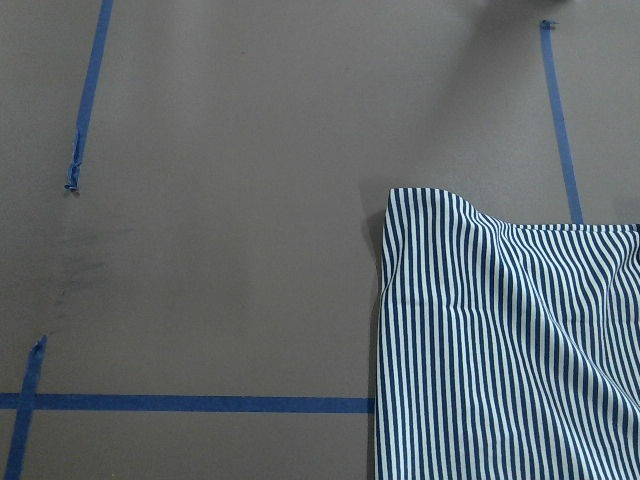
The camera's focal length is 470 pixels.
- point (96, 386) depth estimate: 30.7 centimetres.
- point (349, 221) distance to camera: 36.0 centimetres.
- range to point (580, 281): 35.1 centimetres.
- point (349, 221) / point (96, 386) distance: 21.0 centimetres.
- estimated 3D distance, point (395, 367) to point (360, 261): 8.1 centimetres.
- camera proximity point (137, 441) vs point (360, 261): Point (137, 441).
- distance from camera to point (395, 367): 32.5 centimetres.
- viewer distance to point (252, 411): 31.0 centimetres.
